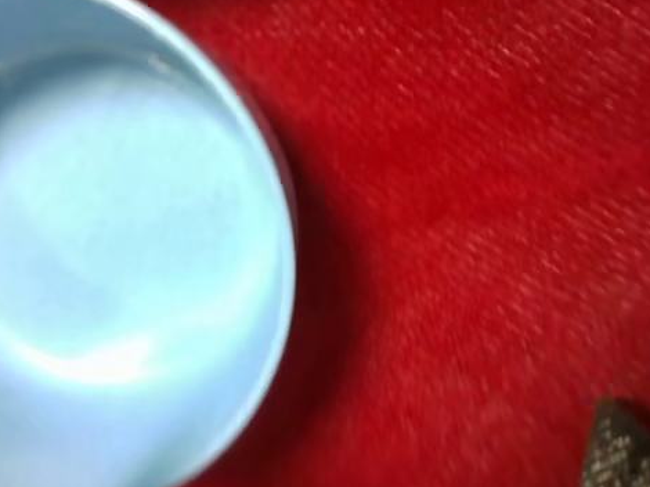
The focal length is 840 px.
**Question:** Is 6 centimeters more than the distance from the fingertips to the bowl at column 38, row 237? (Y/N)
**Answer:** N.

